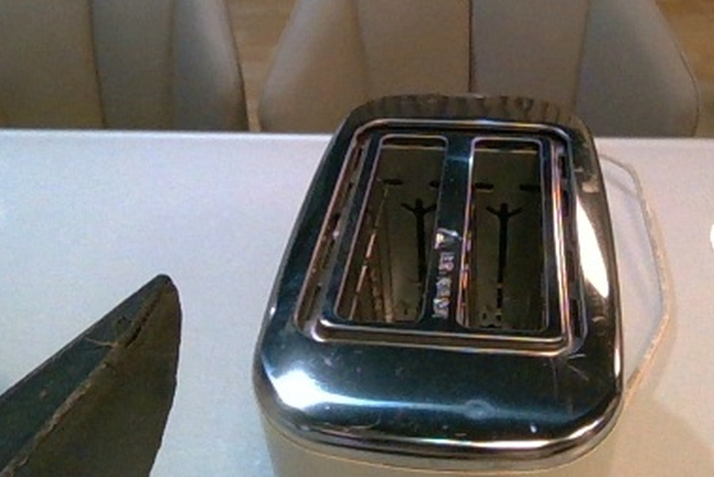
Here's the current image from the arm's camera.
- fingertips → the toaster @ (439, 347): 8 inches
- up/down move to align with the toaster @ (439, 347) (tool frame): down: 6 inches
